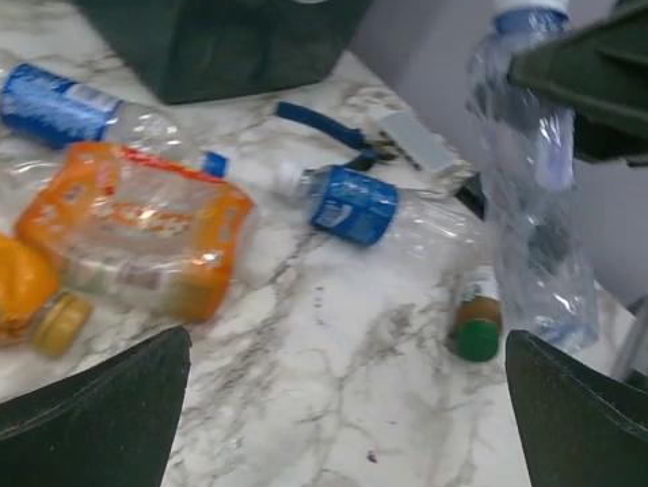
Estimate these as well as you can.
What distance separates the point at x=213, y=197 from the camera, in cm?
41.7

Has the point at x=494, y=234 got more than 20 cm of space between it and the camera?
yes

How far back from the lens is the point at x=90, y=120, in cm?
43.4

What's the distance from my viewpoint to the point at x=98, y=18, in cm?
57.0

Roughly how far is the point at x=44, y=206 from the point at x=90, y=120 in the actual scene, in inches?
3.9

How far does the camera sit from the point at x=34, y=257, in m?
0.337

